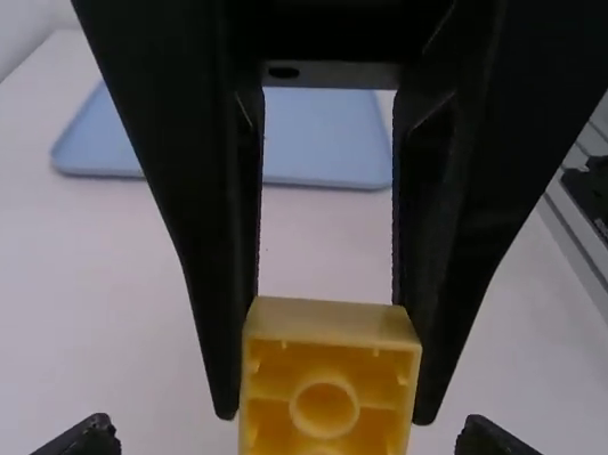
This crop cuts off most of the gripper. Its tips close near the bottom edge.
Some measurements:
State the lateral offset of the yellow block @ [325, 423] with respect to the gripper tips.
=> Taken left-right from the claw, the yellow block @ [325, 423] is located 0.7cm to the right.
